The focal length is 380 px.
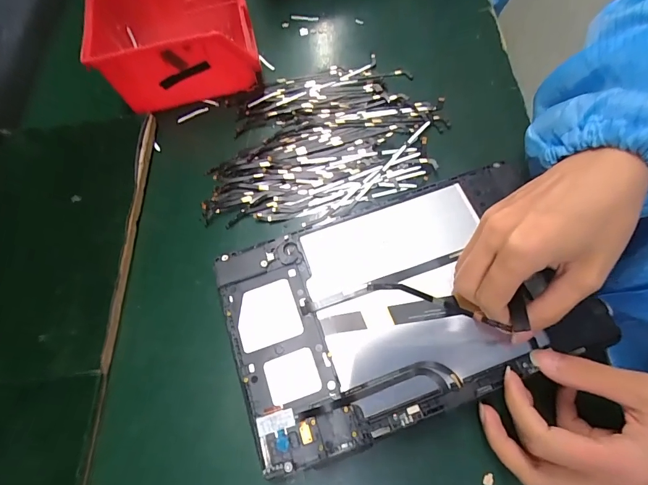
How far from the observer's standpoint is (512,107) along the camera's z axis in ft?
1.132

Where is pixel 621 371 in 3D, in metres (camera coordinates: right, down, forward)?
(0.170, 0.074, 0.210)

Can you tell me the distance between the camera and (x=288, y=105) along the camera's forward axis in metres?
0.368

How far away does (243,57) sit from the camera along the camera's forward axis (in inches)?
13.57

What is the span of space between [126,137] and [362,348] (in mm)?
291

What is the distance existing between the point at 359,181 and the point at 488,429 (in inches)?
8.14

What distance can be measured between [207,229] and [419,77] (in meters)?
0.252

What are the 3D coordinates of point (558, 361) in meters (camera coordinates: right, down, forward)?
(0.143, 0.073, 0.225)

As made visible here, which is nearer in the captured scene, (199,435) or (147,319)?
(199,435)

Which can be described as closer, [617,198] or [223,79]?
[617,198]

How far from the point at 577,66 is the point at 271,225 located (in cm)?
27.8

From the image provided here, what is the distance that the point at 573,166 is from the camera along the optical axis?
0.220m

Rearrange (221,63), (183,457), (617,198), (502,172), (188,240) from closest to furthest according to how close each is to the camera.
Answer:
(617,198) → (183,457) → (502,172) → (188,240) → (221,63)

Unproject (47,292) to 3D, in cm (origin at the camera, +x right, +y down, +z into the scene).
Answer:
(-21.6, 3.9, 30.1)

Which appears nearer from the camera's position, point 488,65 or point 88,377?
point 88,377

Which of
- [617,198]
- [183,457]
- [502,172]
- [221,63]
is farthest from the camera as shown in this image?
[221,63]

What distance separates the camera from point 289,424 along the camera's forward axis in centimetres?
22.9

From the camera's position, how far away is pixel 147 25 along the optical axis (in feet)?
1.287

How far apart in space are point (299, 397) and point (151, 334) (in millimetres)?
129

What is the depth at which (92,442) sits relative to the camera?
0.252 m

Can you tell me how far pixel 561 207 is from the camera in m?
0.200

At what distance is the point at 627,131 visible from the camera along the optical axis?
0.666 feet
